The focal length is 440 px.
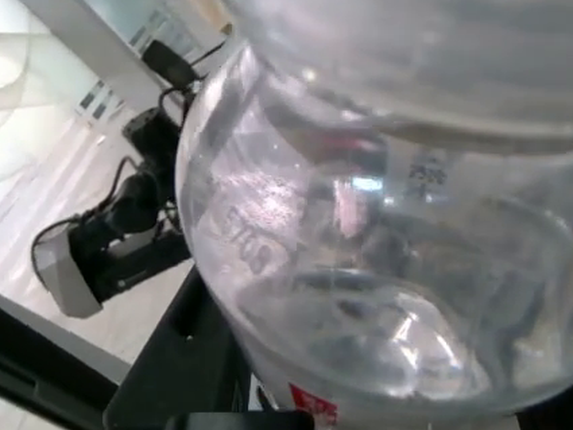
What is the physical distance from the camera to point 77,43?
191.8cm

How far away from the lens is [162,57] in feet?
6.92

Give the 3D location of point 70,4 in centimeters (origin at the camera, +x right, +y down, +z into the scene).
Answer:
(-84.7, -83.5, 182.4)

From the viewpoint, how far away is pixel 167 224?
53.7 centimetres

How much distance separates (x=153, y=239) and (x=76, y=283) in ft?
0.32

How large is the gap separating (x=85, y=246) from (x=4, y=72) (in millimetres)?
1443

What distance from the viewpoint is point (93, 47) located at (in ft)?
6.32

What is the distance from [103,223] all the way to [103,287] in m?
0.08

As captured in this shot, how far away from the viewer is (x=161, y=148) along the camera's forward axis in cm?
48.8

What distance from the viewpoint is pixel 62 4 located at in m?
1.82

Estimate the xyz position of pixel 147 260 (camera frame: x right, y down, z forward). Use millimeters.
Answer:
(-166, 56, 547)

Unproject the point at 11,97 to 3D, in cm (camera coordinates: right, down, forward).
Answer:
(-94.6, -40.7, 161.0)

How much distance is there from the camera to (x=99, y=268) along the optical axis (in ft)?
1.75

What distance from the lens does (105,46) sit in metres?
1.93

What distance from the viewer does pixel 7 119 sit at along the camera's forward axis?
157.3 centimetres
